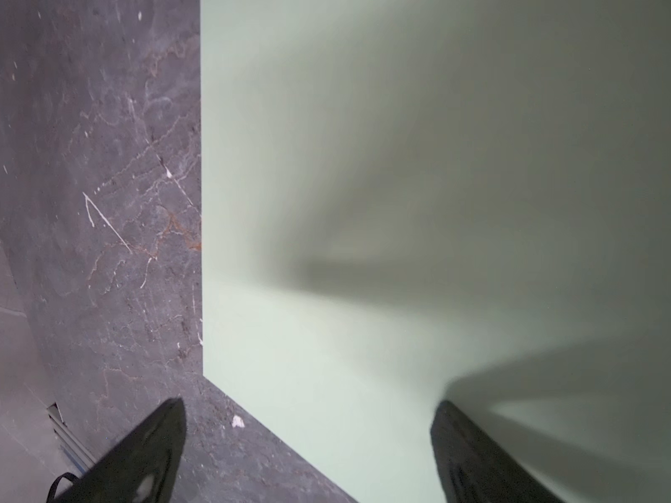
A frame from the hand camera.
- camera proximity the point at 319,452 vs the point at 587,144: The point at 587,144
- camera proximity the point at 281,316 vs the sheet located at 446,175: The sheet located at 446,175
- camera proximity the point at 581,83 vs the point at 196,217: The point at 581,83
- camera proximity the point at 156,281 vs the point at 27,307: The point at 156,281
- 3D distance between the sheet located at 446,175 and the point at 156,281: 18.1 centimeters
- d(the point at 319,452, the point at 281,316): 6.8 centimeters
